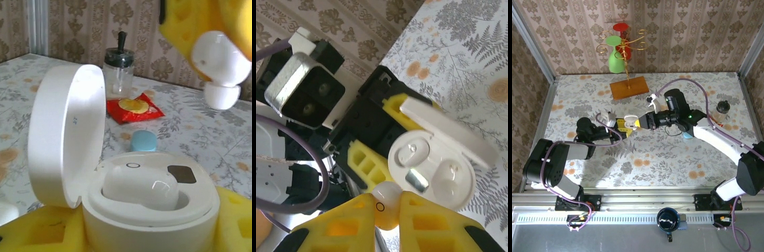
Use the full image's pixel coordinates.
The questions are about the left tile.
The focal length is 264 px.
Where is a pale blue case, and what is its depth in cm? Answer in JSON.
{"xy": [144, 140], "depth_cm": 41.4}
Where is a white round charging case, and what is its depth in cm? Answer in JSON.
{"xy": [152, 217], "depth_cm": 6.0}
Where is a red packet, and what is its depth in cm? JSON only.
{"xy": [132, 109], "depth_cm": 51.5}
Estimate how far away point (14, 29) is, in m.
0.734
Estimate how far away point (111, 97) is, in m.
0.571
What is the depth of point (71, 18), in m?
0.787
